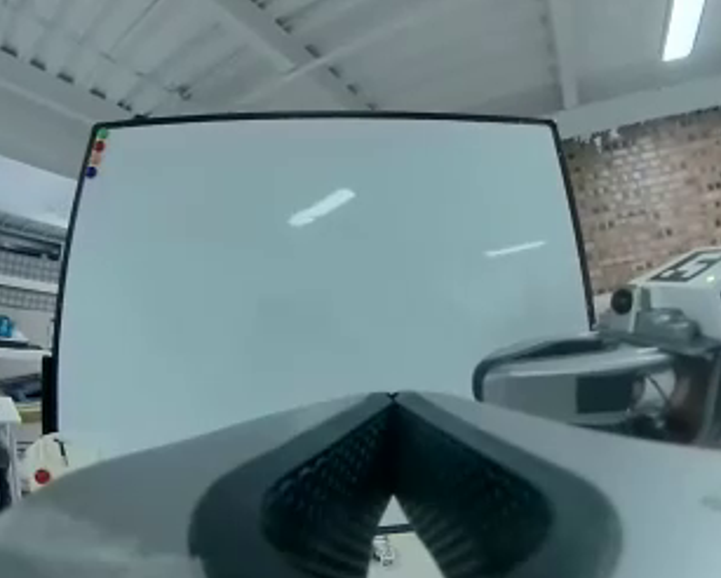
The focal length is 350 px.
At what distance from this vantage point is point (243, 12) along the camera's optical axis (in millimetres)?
1373

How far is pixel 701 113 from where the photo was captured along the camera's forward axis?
1.57 m

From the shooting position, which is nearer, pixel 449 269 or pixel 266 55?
pixel 449 269

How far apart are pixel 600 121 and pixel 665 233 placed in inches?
34.41

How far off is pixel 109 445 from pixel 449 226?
2.714 ft

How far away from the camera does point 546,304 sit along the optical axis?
2.250 ft

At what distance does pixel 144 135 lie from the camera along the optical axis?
0.70m

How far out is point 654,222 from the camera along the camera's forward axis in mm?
1809

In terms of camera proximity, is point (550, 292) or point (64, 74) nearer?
point (550, 292)

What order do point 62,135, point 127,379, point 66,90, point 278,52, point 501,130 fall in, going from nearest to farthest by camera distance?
point 127,379 < point 501,130 < point 278,52 < point 66,90 < point 62,135

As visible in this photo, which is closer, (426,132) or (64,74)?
(426,132)

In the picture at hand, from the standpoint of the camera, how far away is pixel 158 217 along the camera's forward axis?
69.0 centimetres

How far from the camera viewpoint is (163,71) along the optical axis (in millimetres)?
1878

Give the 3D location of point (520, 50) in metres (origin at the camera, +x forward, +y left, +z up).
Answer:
(1.777, -1.017, 1.469)

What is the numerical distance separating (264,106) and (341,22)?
88.4cm

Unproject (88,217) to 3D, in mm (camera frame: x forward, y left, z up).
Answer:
(683, 616, 135)

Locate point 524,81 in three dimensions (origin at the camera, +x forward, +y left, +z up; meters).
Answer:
(2.073, -1.176, 1.436)

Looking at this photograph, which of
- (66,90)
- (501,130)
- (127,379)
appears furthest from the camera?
(66,90)

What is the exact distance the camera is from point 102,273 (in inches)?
26.54

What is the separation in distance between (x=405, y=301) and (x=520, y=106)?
2.50 m

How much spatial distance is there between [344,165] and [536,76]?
85.46 inches

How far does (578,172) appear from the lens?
80.65 inches

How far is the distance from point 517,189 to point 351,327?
1.520ft
